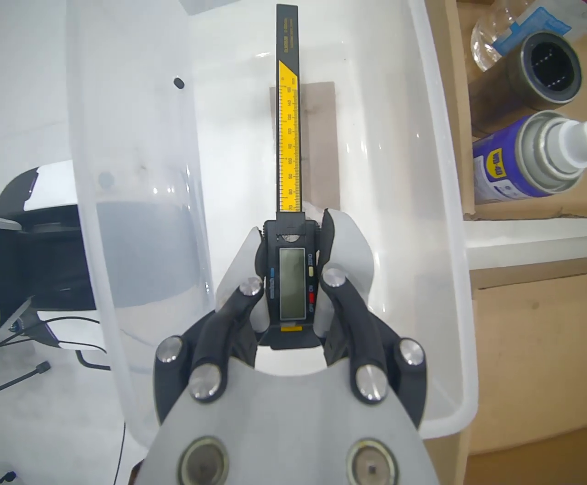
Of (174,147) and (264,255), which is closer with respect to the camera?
(264,255)

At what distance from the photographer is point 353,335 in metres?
0.067

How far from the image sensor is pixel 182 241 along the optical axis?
210 mm

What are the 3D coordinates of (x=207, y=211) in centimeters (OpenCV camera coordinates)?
(-8.0, -2.1, 20.7)

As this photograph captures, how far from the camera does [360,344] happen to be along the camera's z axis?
64 millimetres

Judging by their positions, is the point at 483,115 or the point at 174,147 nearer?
the point at 483,115

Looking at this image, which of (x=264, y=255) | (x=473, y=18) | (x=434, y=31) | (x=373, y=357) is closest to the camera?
(x=373, y=357)

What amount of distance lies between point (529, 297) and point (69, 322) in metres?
1.011

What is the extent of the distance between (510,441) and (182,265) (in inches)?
15.23

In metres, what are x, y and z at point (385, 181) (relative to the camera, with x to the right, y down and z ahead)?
(0.084, -0.047, 0.195)

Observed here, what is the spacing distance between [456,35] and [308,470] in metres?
0.214

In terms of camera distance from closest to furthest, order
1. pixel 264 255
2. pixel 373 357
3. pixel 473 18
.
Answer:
pixel 373 357, pixel 264 255, pixel 473 18

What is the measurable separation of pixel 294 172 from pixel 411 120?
0.443 ft

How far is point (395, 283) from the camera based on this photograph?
20.0 cm

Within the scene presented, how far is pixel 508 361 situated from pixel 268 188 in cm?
28.4

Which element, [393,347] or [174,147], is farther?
[174,147]

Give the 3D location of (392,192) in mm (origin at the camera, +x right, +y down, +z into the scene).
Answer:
(90, -37, 195)

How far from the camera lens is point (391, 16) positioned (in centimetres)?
18.6

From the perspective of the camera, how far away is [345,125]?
194 millimetres

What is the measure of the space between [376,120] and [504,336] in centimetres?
23.5

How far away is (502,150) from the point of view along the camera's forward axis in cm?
11.0

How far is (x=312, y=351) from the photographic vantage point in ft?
0.684

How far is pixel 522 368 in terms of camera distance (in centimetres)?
19.5
